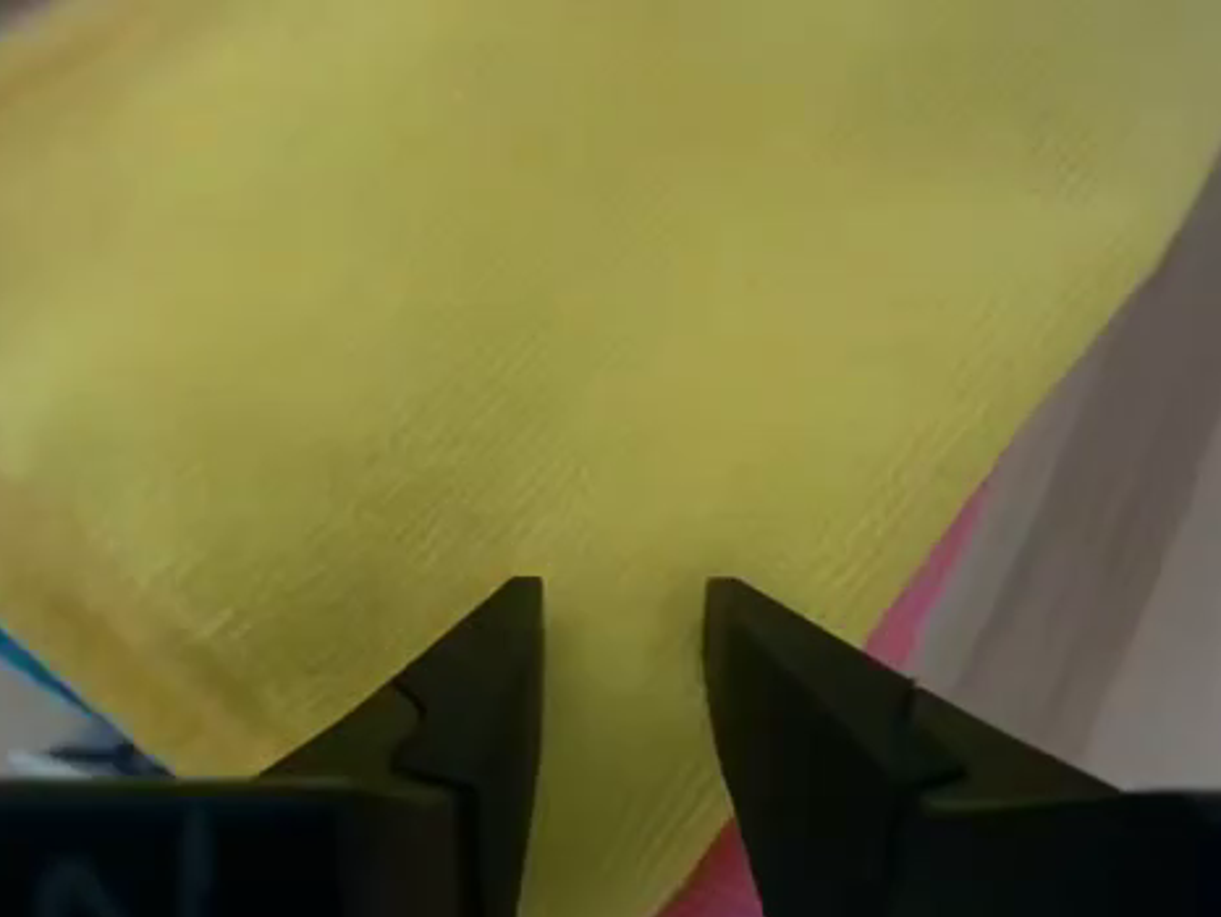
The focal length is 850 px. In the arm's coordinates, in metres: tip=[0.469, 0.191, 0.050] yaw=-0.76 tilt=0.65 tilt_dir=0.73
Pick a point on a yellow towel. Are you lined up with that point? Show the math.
Yellow towel: pixel (499, 313)
Going straight down, the gripper lands at: (627, 638)
Gap right in the picture ~ -0.019 m
Gap up in the picture ~ 0.051 m
Picture right, in the arm's axes = (cos(yaw), sin(yaw)) = (cos(-0.76), sin(-0.76)) = (0.725, -0.689)
Picture up, in the arm's axes = (-sin(yaw), cos(yaw)) = (0.689, 0.725)
Move = gap right * picture right + gap up * picture up = -0.019 * (0.725, -0.689) + 0.051 * (0.689, 0.725) = (0.021, 0.050) m
Goal = tip + move = (0.469, 0.191) + (0.021, 0.050) = (0.490, 0.241) m
Distance to move = sqrt(0.021**2 + 0.050**2) = 0.054 m
Lined up (within 0.02 m)? 0.054 >= 0.02, so no
